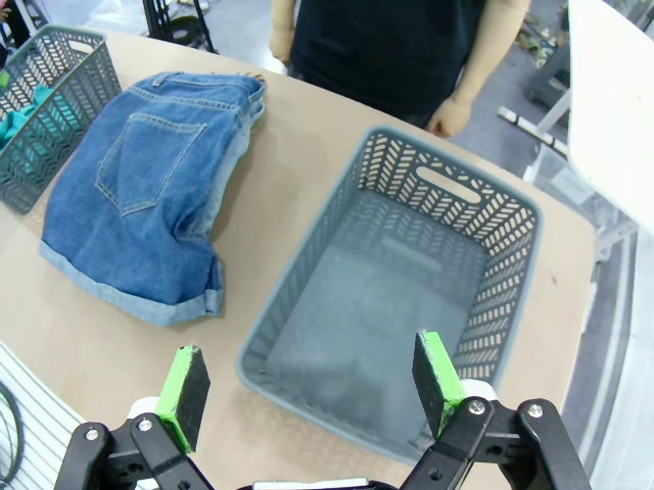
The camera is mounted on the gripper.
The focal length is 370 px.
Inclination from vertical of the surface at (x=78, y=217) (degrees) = 67
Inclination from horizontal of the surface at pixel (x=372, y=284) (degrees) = 1
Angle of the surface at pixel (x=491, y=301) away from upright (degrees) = 1
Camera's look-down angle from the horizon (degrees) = 67
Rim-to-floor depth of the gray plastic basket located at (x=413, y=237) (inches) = 4.7
